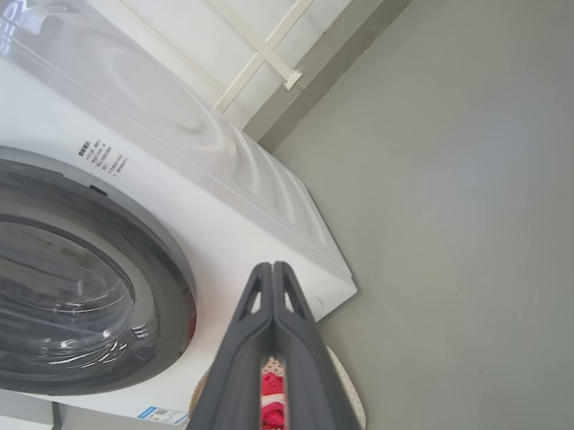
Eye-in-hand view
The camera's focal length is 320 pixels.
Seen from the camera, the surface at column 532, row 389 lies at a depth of thirty-four centimetres.
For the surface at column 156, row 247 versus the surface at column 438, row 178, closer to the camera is the surface at column 156, row 247.
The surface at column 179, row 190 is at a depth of thirty-six centimetres.
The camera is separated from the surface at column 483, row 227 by forty-seven centimetres.
